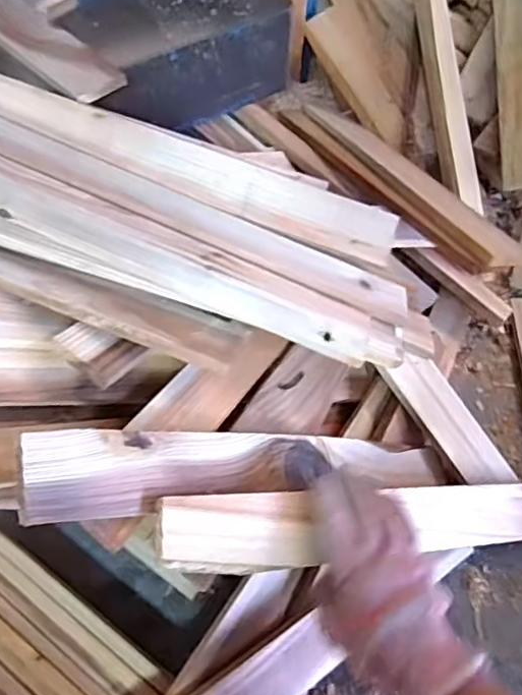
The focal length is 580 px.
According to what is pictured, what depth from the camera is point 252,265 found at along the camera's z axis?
56.0 centimetres

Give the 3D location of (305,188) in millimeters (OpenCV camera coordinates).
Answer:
(48, -171, 636)

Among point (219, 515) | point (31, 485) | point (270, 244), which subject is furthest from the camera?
point (270, 244)

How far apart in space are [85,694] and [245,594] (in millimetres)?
179

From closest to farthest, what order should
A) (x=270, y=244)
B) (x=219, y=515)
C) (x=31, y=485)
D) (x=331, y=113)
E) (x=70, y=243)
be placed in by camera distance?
(x=31, y=485) → (x=219, y=515) → (x=70, y=243) → (x=270, y=244) → (x=331, y=113)

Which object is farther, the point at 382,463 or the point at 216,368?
the point at 382,463

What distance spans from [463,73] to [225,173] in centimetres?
52.4

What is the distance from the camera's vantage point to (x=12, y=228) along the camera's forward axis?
51.1cm

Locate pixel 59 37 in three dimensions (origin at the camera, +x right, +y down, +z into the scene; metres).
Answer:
(-0.230, -0.354, 0.662)

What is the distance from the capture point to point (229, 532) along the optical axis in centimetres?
45.4

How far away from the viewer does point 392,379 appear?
0.679m

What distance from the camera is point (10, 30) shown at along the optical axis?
67.3cm

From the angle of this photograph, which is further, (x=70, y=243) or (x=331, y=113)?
(x=331, y=113)

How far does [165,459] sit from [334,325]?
19.7 centimetres

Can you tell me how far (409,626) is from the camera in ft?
1.426

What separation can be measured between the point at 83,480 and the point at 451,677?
295 mm

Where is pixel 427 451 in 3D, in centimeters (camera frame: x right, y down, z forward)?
(19.4, 12.1, 68.9)

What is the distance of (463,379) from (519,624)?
0.295 meters

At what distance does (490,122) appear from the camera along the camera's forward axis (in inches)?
34.44

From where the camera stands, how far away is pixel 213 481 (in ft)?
1.583

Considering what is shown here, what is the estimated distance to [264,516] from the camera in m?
0.475

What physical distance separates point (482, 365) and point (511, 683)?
0.371 m
